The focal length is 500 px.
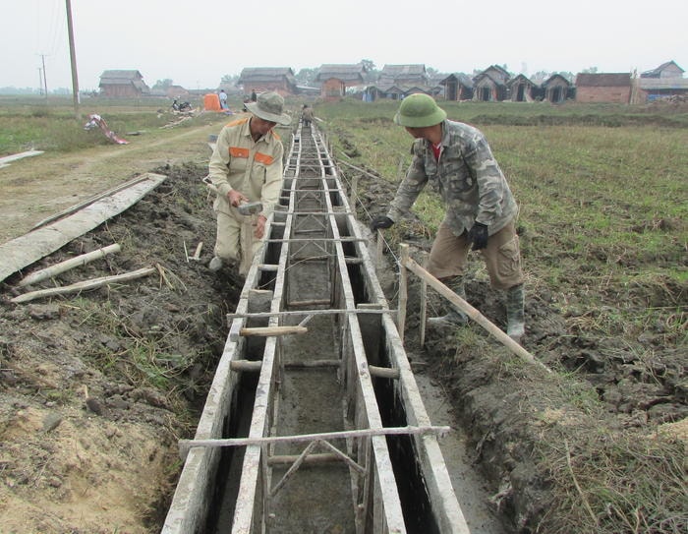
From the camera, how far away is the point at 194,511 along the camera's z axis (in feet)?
7.30

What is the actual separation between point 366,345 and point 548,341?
140cm

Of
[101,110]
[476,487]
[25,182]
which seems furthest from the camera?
[101,110]

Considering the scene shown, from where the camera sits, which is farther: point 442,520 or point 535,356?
point 535,356

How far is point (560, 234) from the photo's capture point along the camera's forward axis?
6.55 meters

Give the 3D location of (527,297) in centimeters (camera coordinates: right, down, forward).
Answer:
(164, 27, 451)

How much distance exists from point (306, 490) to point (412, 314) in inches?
83.6

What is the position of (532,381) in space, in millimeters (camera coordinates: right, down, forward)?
(1177, 713, 3156)

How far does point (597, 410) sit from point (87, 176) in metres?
7.99

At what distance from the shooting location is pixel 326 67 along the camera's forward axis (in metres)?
75.4

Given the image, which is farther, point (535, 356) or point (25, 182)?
point (25, 182)

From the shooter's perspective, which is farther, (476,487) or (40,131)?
(40,131)

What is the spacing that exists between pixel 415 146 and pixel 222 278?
2.60m

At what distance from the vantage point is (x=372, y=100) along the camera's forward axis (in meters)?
59.5

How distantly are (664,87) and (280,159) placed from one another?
50605 mm

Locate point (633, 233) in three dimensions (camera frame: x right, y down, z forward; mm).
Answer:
(3715, -429, 6480)

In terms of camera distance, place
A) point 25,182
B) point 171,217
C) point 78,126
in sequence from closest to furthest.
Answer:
point 171,217 < point 25,182 < point 78,126

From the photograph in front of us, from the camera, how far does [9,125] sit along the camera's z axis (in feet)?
58.8

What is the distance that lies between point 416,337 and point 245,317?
170cm

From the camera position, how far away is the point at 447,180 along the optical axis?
3.64 meters

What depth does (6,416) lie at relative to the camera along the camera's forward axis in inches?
91.9

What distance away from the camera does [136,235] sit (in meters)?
5.17

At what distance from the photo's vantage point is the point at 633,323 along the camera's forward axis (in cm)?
403
